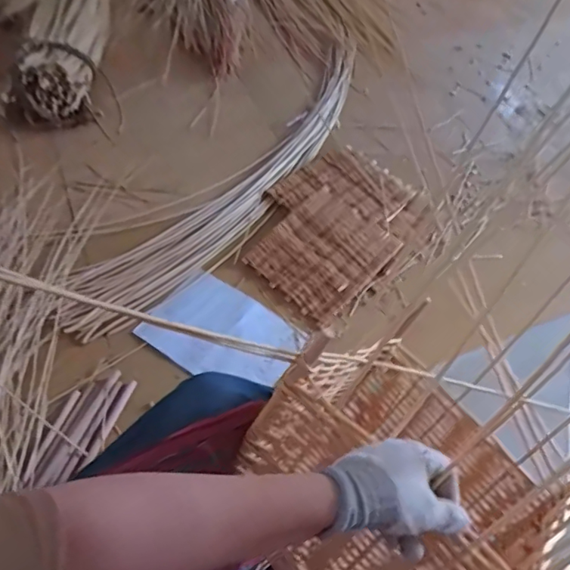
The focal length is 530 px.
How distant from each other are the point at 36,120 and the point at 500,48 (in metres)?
1.529

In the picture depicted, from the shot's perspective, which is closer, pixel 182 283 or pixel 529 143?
pixel 182 283

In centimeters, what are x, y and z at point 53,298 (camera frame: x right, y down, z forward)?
(-48.4, 2.9, 109.8)

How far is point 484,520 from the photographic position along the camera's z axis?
2.377ft

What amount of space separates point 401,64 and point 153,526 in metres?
1.763

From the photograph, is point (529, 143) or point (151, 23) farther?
point (151, 23)

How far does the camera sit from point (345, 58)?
5.715 feet

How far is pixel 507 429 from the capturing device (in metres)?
0.688

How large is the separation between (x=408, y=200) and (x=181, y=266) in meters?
0.608

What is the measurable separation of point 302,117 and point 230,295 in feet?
2.215

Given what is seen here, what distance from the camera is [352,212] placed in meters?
1.305

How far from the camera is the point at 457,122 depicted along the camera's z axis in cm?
161.8

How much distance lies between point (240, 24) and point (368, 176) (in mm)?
817

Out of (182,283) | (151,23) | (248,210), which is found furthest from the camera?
(151,23)

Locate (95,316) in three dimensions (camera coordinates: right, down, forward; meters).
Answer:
(-0.390, 0.065, 1.084)

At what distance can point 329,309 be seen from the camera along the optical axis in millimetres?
1185

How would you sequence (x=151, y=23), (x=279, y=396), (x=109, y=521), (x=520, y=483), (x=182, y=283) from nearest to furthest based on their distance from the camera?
(x=109, y=521), (x=279, y=396), (x=520, y=483), (x=182, y=283), (x=151, y=23)

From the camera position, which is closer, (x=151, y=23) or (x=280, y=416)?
(x=280, y=416)

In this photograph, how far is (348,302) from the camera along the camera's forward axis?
1184 mm

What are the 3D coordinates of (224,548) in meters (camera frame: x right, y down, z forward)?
(-0.045, 0.194, 0.387)

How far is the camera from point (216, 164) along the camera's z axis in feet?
5.187

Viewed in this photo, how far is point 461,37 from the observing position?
183.4 cm

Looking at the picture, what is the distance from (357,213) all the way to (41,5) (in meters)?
1.097
